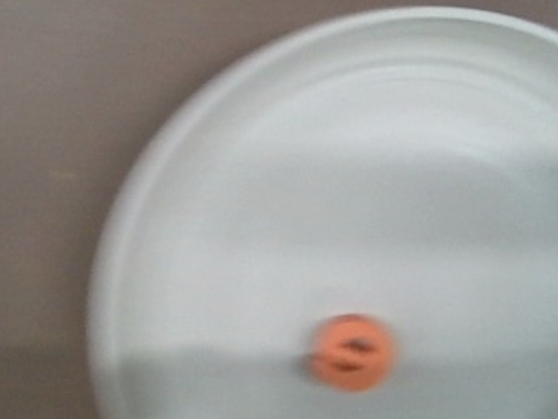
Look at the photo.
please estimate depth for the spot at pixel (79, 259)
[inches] 9.4 inches
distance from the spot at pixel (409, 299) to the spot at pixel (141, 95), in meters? 0.112 meters
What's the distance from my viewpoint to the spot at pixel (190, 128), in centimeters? 20.5 centimeters
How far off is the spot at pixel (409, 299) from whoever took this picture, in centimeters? 23.9 centimeters
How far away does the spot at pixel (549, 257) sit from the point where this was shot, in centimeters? 23.6 centimeters
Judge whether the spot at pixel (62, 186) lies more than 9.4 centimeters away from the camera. yes
